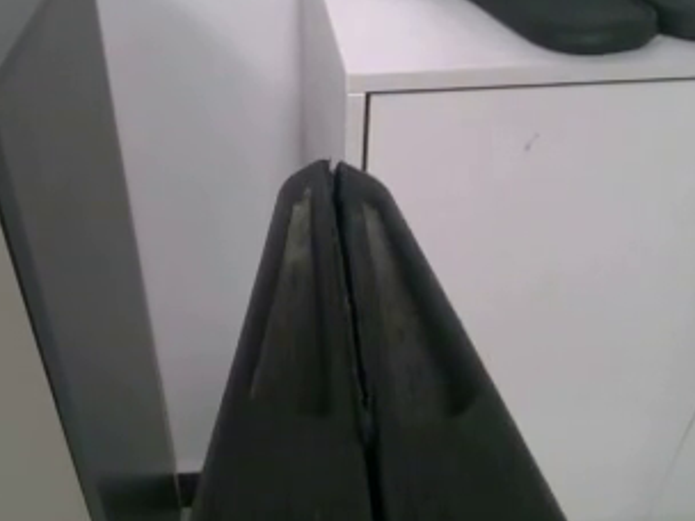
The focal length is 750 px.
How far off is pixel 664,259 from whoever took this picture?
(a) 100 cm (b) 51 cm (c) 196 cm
(b)
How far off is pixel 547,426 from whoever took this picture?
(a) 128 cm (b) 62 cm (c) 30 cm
(b)
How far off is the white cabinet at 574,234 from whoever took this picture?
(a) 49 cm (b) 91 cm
(a)
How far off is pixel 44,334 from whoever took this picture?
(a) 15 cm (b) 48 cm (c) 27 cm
(b)
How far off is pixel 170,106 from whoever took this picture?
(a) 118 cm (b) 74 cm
(b)
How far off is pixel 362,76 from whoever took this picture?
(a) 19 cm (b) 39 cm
(b)
